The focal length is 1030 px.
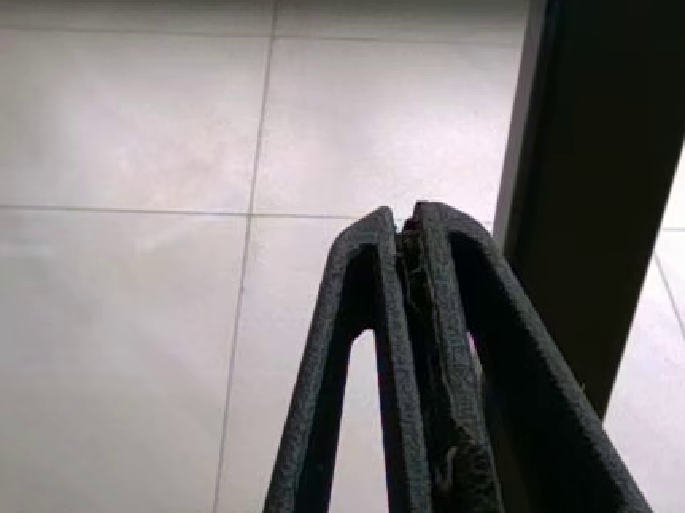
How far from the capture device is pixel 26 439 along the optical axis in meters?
1.30

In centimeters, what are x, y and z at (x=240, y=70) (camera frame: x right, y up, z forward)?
(-19.2, 35.5, 197.0)

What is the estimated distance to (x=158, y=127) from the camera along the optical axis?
182.5cm

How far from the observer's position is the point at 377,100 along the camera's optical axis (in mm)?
1923

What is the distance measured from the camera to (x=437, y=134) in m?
1.86

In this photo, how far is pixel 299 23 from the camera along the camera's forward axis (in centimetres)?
210.4

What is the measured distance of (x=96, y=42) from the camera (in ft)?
6.62

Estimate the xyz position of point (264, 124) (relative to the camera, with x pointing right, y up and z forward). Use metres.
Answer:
(-0.138, 0.237, 1.855)

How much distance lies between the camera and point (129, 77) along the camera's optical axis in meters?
1.94

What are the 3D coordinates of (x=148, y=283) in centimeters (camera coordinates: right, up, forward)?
(-28.3, -3.9, 151.2)

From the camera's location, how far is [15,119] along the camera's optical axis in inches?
71.53

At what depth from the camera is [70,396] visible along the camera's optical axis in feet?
4.42
